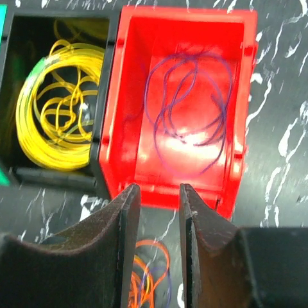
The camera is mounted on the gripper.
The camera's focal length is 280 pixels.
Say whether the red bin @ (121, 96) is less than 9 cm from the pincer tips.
no
